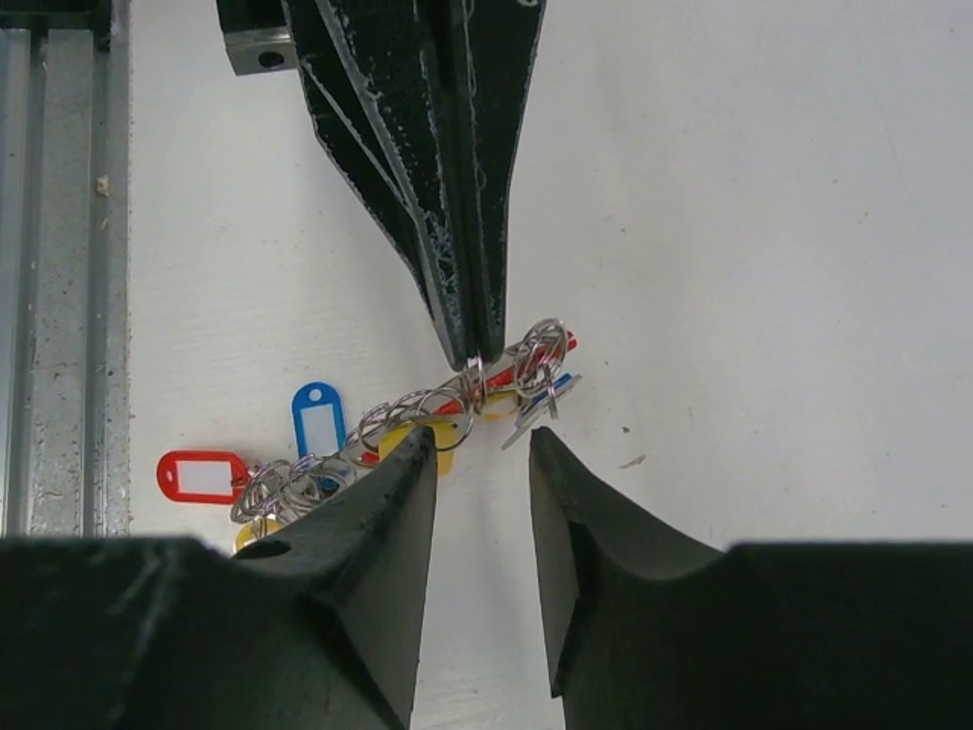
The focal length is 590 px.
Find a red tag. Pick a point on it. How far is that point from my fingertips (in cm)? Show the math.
Where the fingertips would meet: pixel (483, 439), depth ≈ 14.9 cm
Red tag: pixel (201, 478), depth ≈ 25.8 cm
Ahead = object depth - fingertip depth = 25.8 - 14.9 = 10.9 cm
Right of the fingertips ≈ -12.5 cm
Down from the fingertips ≈ 3.0 cm
Straight-line distance = sqrt(ahead^2 + right^2 + down^2) = sqrt(10.9^2 + (-12.5)^2 + 3.0^2) = 16.9 cm
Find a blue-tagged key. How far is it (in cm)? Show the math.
Pixel: (315, 406)
Opposite edges: (293, 422), (343, 416)
Size in pixels = sqrt((343 - 293)^2 + (422 - 416)^2) = 50 px
Actual size ≈ 2.3 cm
Depth = focal length * actual size / size in pixels = 590 * 2.3 / 50 = 27.1 cm
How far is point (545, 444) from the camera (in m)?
0.129
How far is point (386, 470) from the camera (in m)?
0.110
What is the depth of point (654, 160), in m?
0.342
